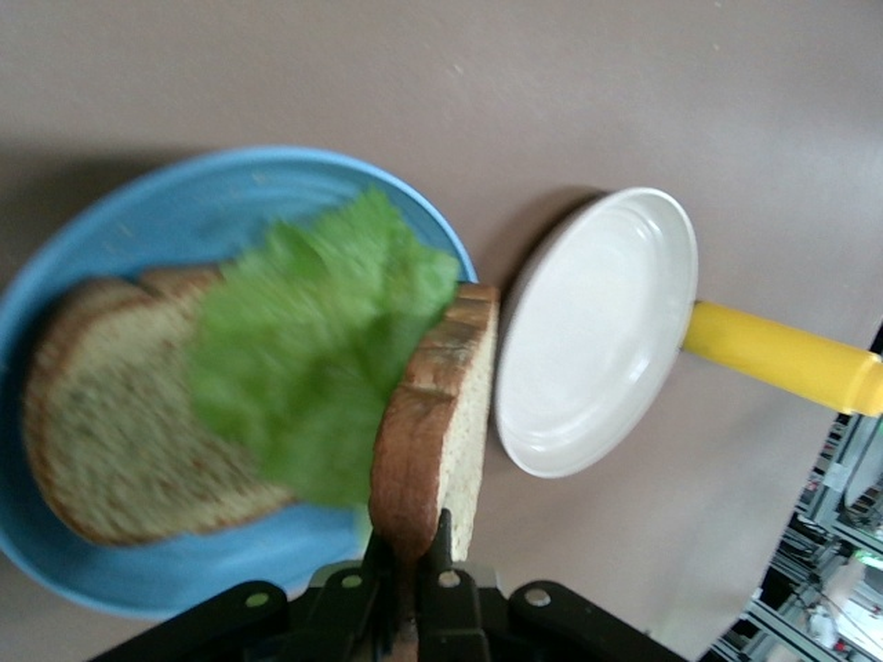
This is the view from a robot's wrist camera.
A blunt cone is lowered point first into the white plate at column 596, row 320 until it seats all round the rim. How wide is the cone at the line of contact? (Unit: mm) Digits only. 185
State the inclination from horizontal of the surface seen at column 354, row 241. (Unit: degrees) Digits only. 59
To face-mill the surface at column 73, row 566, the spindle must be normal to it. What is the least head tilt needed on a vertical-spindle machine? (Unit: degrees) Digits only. 41
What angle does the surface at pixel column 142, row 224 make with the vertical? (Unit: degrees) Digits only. 58
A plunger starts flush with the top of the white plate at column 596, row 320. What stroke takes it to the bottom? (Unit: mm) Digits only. 23
